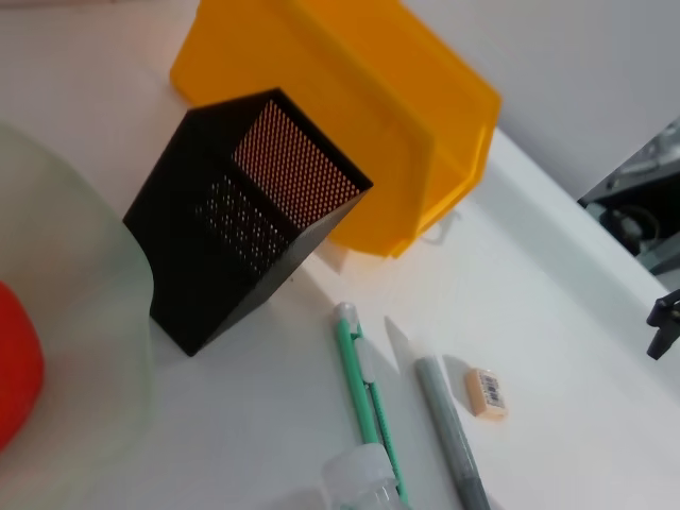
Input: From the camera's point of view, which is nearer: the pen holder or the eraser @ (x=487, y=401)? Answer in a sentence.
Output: Looking at the pen holder and the eraser @ (x=487, y=401), what sits nearer the lens is the pen holder.
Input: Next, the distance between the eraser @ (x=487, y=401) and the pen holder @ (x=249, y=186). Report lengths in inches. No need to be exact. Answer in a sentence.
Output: The pen holder @ (x=249, y=186) lies at a distance from the eraser @ (x=487, y=401) of about 9 inches.
